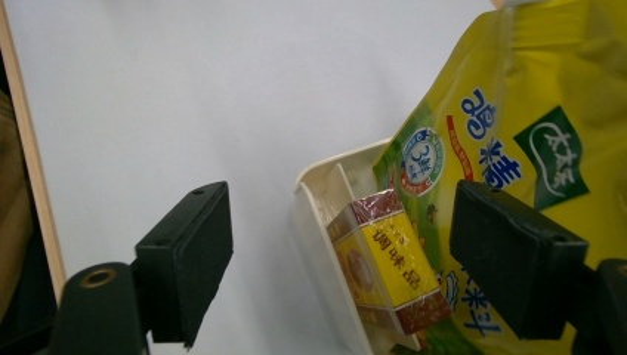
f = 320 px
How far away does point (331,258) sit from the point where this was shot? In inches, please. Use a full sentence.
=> In this image, the depth of point (331,258) is roughly 6.7 inches.
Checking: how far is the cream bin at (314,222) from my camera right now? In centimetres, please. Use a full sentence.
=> Seen from the camera, the cream bin at (314,222) lies at a depth of 19.0 centimetres.
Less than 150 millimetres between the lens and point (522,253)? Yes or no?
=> yes
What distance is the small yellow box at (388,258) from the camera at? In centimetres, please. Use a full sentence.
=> Relative to the camera, the small yellow box at (388,258) sits at a depth of 13.9 centimetres.
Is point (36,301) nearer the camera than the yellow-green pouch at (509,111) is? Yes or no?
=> no
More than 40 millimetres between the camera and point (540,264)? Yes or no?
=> yes
